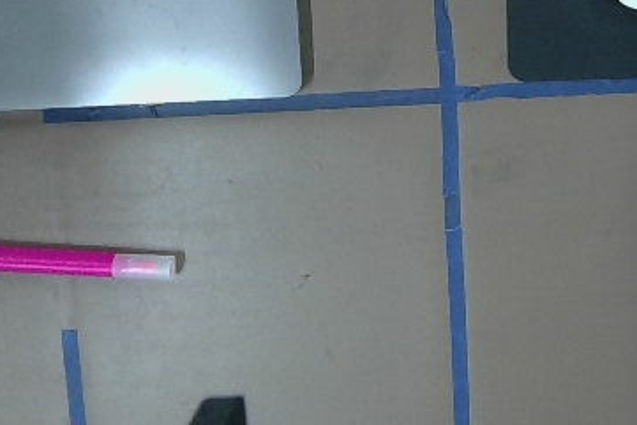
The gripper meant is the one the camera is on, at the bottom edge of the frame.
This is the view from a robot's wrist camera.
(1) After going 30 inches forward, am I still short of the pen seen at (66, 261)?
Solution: no
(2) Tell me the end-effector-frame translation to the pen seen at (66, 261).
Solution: 9.4 inches to the left, then 2.8 inches down, then 13.5 inches forward
